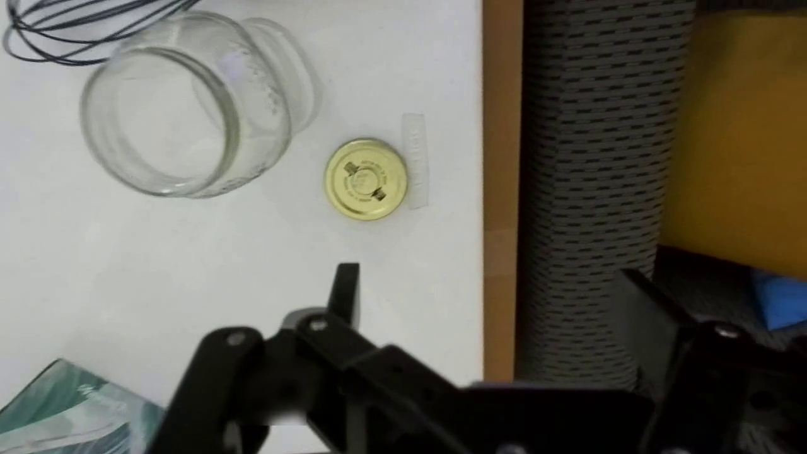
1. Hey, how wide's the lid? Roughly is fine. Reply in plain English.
About 7 centimeters, judging by the image.
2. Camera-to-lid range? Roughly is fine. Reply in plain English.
Roughly 36 centimeters from the viewpoint.
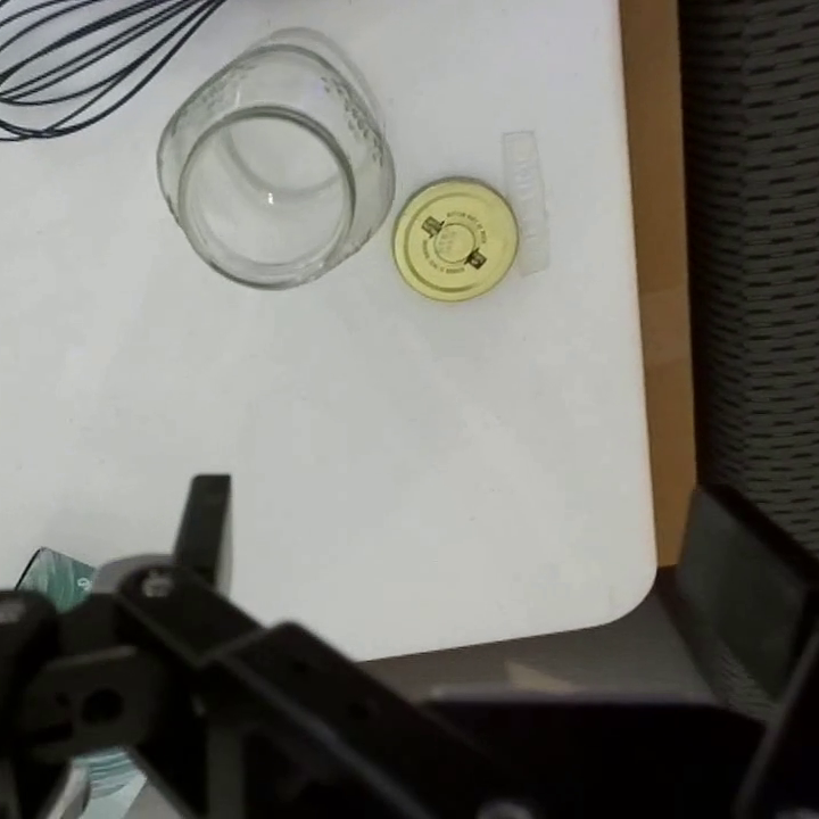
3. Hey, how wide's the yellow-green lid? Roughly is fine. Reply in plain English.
About 7 centimeters, judging by the image.
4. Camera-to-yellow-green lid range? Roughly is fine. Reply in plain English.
Roughly 45 centimeters from the viewpoint.
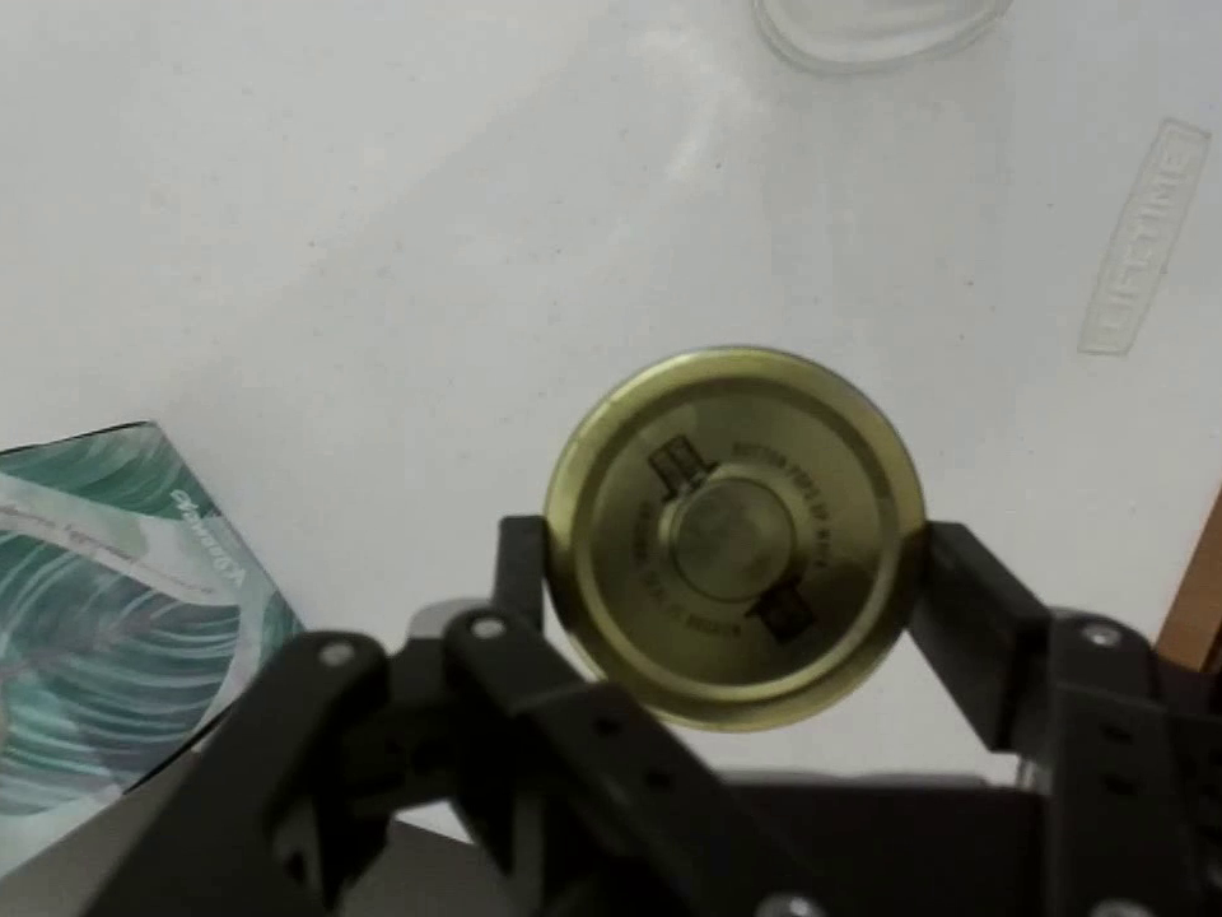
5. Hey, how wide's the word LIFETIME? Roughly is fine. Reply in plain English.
About 2 centimeters, judging by the image.
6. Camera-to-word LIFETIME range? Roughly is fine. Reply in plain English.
Roughly 31 centimeters from the viewpoint.
